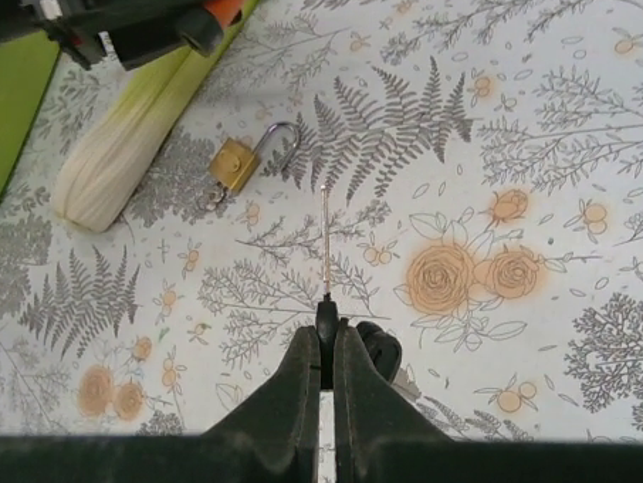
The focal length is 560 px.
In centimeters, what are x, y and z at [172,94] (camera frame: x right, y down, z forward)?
(-12.2, -12.0, 46.6)

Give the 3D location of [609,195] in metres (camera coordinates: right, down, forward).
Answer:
(0.149, -0.024, 0.283)

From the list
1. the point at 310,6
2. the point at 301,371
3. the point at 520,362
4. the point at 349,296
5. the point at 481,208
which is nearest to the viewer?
the point at 301,371

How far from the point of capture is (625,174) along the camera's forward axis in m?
0.283

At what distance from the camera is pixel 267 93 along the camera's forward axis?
437 mm

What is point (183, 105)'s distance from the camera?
18.75 inches

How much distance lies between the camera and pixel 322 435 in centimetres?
9.2

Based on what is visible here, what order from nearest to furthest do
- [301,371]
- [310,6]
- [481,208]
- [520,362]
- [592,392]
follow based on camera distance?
[301,371] → [592,392] → [520,362] → [481,208] → [310,6]

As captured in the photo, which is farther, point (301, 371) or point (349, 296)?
point (349, 296)

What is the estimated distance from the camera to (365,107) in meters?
0.383

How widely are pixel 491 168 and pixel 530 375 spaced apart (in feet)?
0.391

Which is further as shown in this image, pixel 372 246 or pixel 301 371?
pixel 372 246

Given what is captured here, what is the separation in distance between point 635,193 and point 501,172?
0.070 metres

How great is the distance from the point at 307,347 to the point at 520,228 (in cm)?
21.3

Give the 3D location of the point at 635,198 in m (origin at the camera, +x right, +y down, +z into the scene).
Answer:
(0.158, -0.022, 0.277)

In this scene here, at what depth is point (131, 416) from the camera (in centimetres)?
40.7

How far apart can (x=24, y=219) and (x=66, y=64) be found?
0.581 ft

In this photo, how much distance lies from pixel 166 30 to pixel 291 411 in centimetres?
29.8

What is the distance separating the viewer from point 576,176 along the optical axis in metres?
0.295

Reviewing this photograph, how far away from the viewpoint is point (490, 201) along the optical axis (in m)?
0.316

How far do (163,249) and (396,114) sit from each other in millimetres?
210

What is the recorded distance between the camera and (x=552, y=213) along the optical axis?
0.970 ft

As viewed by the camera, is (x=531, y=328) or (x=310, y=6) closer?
(x=531, y=328)
